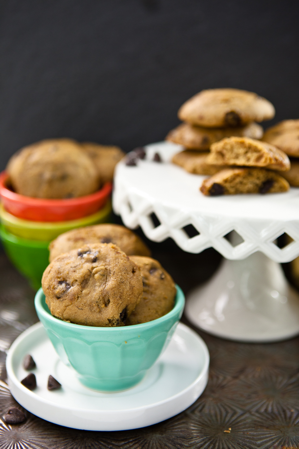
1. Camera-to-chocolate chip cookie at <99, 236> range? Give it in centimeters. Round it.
50
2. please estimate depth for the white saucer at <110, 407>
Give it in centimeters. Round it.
43
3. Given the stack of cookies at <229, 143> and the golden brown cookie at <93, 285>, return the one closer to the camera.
golden brown cookie
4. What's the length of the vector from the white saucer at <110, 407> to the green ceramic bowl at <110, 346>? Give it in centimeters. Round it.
5
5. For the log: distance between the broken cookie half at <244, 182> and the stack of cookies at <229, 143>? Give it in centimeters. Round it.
3
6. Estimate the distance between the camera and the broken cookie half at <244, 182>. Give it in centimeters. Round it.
49
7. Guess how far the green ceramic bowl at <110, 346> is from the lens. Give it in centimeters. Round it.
42
